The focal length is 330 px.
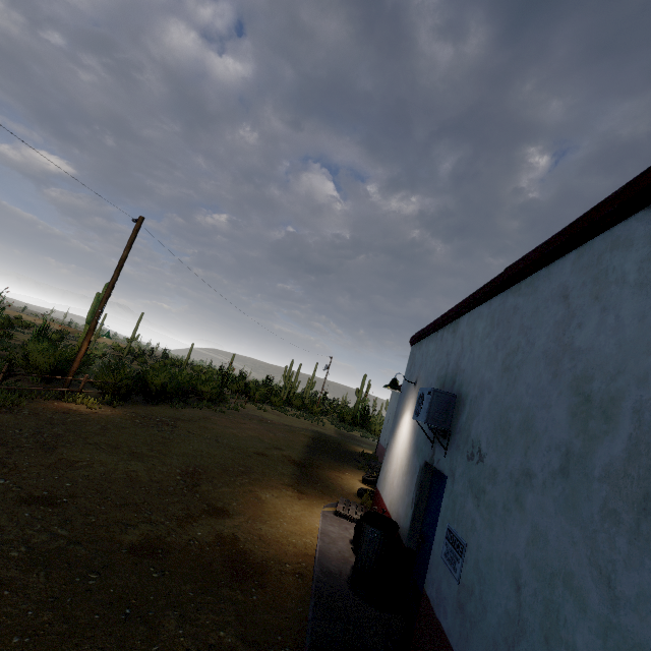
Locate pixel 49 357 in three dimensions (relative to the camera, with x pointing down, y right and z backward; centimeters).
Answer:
(143, -1229, -1448)

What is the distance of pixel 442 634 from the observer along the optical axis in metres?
3.48

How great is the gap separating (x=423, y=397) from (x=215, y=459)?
6.77 m

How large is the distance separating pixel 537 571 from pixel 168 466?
7.73 m

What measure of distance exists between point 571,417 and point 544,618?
1.41 meters

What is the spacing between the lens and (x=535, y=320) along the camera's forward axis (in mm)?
3459

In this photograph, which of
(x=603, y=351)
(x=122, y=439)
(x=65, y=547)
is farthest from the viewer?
(x=122, y=439)

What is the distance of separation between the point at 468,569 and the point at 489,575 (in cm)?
43

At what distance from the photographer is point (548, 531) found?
245cm

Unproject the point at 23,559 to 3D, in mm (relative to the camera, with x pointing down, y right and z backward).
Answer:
(2683, -3451, -3725)

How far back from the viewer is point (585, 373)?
2.54 metres

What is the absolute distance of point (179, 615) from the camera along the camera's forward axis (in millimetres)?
3650

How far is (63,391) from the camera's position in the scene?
11.9 m

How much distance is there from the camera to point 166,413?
14.7 meters

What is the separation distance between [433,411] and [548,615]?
273cm

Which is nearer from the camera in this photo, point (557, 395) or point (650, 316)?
point (650, 316)

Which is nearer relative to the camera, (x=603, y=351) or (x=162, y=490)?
(x=603, y=351)

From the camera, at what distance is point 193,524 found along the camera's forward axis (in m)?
5.65

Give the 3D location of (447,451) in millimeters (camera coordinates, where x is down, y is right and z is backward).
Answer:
(1850, 1790, -4793)

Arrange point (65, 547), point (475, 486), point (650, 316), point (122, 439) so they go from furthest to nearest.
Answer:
point (122, 439), point (65, 547), point (475, 486), point (650, 316)

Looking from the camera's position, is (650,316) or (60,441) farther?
(60,441)

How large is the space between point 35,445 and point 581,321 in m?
9.79

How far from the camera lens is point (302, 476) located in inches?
412
